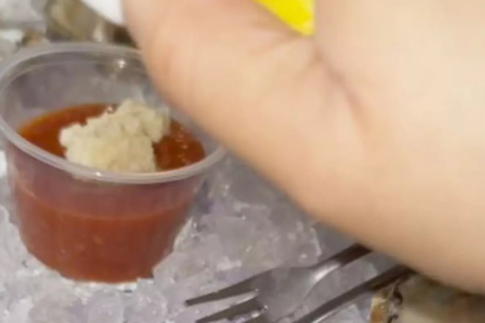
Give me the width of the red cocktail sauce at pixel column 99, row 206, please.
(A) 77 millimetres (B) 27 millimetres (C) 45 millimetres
C
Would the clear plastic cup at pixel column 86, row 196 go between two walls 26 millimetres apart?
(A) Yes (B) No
B
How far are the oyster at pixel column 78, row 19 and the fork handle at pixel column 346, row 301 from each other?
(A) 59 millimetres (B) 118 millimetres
B
